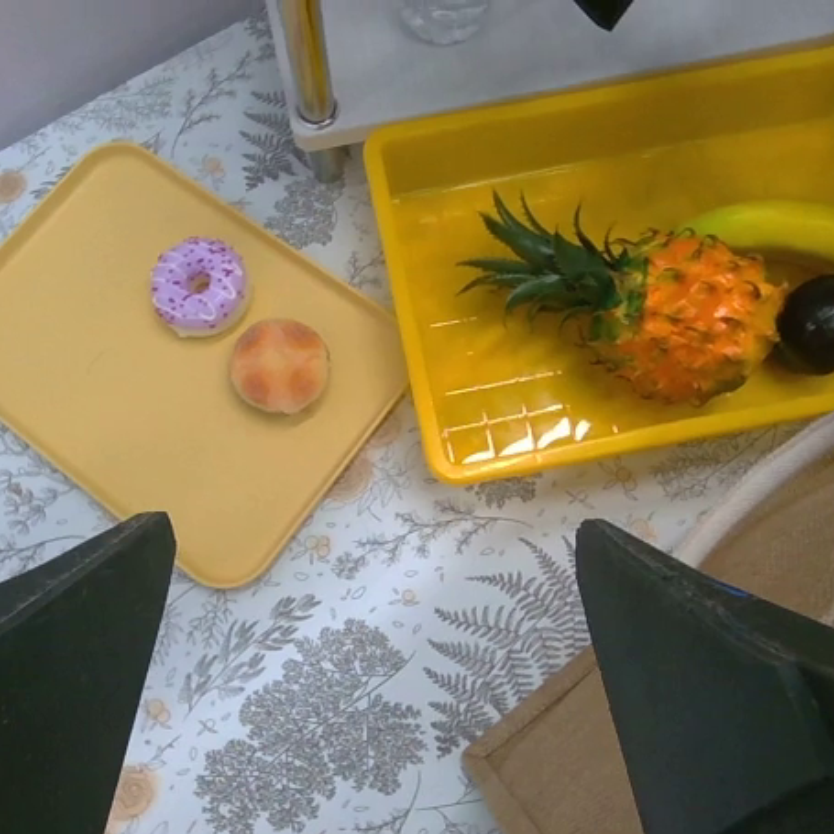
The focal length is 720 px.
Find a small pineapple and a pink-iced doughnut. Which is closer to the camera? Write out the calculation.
Small pineapple: at (671, 310), depth ≈ 40.5 cm
Pink-iced doughnut: at (198, 275), depth ≈ 50.0 cm
Depths: 40.5 < 50.0
Answer: small pineapple
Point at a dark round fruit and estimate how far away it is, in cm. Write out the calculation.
Pixel: (829, 321)
Endpoints: (831, 275), (831, 371)
Apparent size = 371 − 275 = 96 px
Actual size ≈ 6.0 cm
Depth = focal length × actual size ÷ apparent size = 720 × 6.0 ÷ 96 = 45.0 cm
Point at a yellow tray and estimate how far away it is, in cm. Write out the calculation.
Pixel: (52, 338)
Endpoints: (74, 477), (268, 233)
Apparent size = √((268 − 74)² + (477 − 233)²) = 312 px
Actual size ≈ 22.1 cm
Depth = focal length × actual size ÷ apparent size = 720 × 22.1 ÷ 312 = 51.0 cm
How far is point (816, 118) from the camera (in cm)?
52.8
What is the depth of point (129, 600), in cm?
12.6
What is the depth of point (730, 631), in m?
0.09
